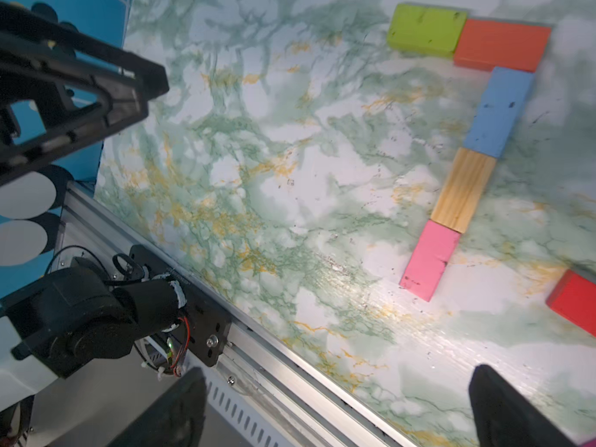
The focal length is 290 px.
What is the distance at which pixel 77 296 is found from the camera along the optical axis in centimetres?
30.6

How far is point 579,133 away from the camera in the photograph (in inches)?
7.47

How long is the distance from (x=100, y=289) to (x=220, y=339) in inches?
5.35

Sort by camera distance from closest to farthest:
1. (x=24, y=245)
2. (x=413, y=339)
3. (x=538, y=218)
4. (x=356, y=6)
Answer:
1. (x=538, y=218)
2. (x=413, y=339)
3. (x=356, y=6)
4. (x=24, y=245)

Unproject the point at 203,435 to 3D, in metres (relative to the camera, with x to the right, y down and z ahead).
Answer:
(-0.119, 0.255, 0.395)

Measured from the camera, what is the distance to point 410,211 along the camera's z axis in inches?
9.96

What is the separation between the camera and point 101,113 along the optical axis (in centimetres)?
13.2

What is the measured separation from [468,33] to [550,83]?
7.2 cm

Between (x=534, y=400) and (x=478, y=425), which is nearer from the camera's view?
(x=478, y=425)

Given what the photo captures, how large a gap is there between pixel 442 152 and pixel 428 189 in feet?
0.103

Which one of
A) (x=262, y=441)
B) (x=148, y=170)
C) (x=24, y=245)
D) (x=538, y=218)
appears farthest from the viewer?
(x=24, y=245)

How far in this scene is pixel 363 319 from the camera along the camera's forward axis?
27.8 cm

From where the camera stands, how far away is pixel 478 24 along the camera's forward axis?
0.210 m

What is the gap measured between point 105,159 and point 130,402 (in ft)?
1.158

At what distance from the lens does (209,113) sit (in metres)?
0.380

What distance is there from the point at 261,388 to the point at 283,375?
36mm

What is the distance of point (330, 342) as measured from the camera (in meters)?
0.299

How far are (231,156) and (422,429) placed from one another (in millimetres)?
332

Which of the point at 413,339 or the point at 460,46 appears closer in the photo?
the point at 460,46

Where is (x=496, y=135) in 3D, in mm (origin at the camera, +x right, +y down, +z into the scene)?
(153, -63, 206)

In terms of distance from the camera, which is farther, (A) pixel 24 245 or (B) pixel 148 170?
(A) pixel 24 245

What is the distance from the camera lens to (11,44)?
111 mm

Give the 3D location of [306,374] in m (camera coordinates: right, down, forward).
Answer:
(0.012, 0.152, 0.317)
